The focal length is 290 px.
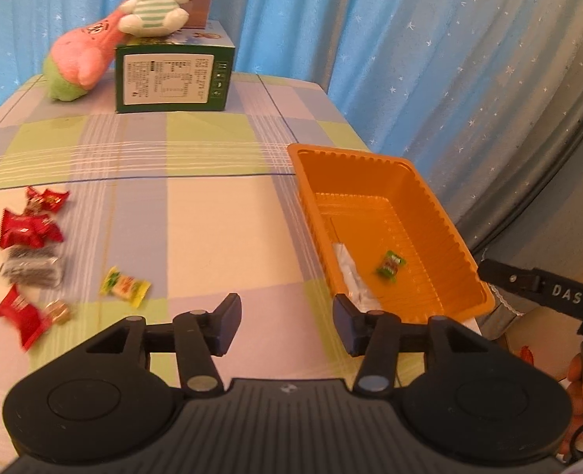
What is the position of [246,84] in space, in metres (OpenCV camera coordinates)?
(-0.104, -0.355, 0.614)

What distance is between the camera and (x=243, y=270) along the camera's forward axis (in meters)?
0.317

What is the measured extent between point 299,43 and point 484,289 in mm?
761

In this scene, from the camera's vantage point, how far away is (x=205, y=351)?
0.075m

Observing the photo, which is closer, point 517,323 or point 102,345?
point 102,345

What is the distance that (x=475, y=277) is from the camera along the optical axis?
0.320m

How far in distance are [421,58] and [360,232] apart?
2.079 feet

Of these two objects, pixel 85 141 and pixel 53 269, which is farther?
pixel 85 141

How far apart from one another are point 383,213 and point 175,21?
18.19 inches

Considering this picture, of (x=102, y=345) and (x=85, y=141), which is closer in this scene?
(x=102, y=345)

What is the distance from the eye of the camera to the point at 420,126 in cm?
91.4

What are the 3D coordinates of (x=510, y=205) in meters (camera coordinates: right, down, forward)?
(0.973, -0.132, 1.027)

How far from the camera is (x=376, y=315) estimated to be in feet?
0.331

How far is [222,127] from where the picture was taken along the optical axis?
0.470 meters

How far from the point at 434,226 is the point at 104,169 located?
0.477m

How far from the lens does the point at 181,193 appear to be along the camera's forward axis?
1.168 ft

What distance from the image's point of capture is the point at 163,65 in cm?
39.0

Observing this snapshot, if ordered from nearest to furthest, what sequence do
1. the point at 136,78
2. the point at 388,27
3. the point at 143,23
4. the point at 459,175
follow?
the point at 143,23 < the point at 136,78 < the point at 388,27 < the point at 459,175

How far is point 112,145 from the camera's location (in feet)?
1.210

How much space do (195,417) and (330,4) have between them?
81.4 cm

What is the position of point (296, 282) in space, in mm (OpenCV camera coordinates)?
(6, 51, 326)

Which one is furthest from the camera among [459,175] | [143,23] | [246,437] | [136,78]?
[459,175]

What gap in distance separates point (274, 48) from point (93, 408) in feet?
2.952
